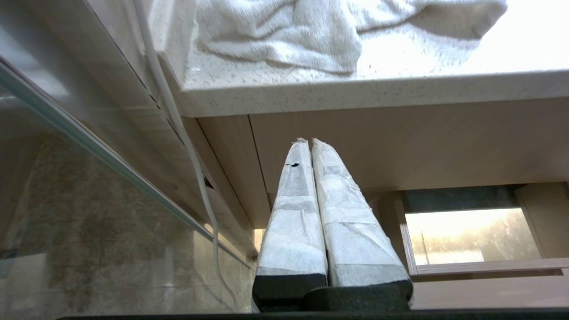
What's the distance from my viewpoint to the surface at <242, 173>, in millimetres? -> approximately 457 mm
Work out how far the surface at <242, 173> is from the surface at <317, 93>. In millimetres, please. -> approximately 231 mm
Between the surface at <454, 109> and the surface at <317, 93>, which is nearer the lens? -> the surface at <317, 93>
